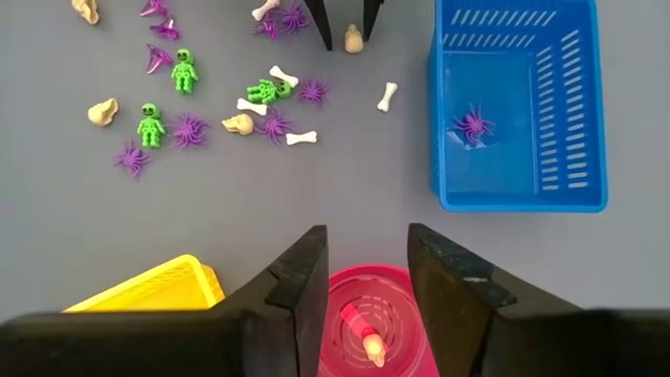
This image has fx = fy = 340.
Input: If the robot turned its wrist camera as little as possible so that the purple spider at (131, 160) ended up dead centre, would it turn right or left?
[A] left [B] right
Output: A
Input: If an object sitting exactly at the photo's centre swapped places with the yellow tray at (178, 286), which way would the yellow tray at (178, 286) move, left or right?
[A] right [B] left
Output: A
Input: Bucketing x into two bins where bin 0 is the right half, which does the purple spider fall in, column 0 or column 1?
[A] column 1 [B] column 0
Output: A
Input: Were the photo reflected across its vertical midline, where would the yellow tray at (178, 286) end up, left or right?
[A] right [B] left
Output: A
